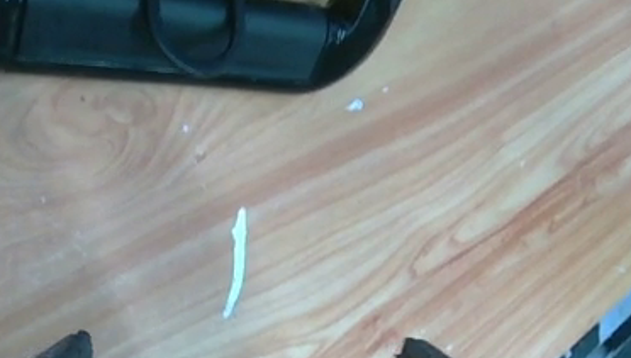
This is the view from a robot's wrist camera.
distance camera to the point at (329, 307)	0.24m
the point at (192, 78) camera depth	0.22m
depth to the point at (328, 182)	0.25m
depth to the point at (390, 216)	0.26m
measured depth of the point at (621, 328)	0.35m
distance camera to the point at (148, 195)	0.21m
